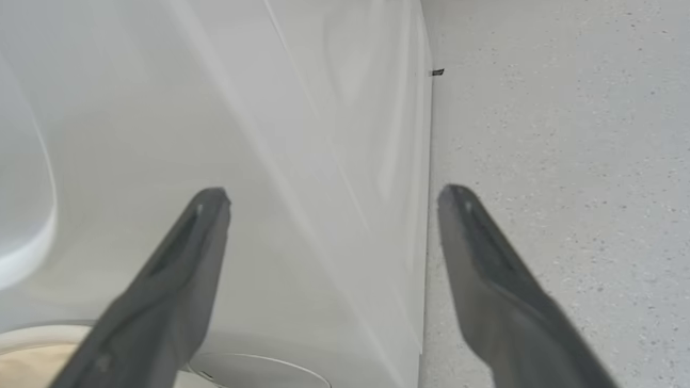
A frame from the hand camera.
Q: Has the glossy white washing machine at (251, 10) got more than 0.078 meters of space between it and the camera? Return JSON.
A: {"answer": true}
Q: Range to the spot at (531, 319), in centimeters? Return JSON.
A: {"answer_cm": 7.7}
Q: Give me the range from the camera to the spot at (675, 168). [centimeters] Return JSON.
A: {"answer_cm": 54.4}
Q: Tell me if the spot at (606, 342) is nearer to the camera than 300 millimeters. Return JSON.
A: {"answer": false}
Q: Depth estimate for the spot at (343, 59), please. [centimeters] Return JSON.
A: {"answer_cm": 29.4}
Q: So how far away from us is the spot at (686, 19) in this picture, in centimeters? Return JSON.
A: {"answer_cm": 66.1}
